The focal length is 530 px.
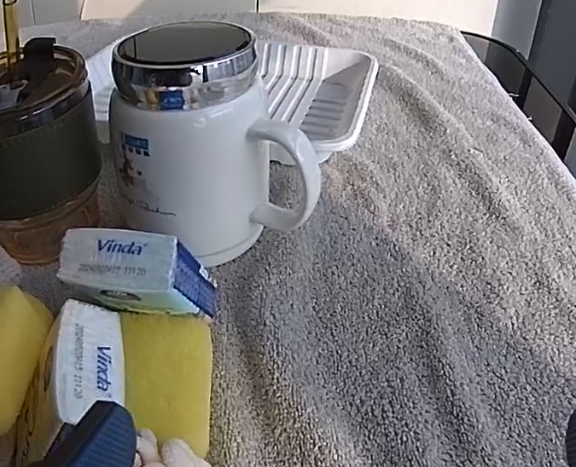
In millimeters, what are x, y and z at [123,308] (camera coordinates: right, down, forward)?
(-77, 34, 234)

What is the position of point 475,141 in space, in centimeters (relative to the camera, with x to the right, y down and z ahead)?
(15.8, -8.0, 41.9)

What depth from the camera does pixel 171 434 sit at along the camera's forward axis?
0.194 m

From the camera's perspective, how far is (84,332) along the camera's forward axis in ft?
0.575

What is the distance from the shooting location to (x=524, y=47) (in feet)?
2.564

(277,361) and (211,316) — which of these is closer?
(277,361)

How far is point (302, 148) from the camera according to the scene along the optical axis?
0.841 feet

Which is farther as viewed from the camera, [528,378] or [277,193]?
[277,193]

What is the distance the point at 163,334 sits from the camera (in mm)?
227

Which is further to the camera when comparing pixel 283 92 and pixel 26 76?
pixel 283 92

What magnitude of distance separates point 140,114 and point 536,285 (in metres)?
0.243

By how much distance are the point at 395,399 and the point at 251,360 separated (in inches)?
2.81

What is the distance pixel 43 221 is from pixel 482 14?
2.451ft

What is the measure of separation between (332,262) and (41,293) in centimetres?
17.3

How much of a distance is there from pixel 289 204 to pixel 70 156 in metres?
0.144

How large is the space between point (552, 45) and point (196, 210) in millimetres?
710

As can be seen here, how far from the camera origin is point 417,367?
0.806 feet

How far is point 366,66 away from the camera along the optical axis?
0.476m

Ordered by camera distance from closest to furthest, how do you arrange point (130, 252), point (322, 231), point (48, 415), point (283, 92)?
point (48, 415)
point (130, 252)
point (322, 231)
point (283, 92)

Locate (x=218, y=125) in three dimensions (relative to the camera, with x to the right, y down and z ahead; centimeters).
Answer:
(-3.4, -5.2, 24.9)

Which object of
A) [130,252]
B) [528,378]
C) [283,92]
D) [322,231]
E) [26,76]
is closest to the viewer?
[130,252]

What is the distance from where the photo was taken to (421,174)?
378 mm

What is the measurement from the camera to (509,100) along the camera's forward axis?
19.61 inches
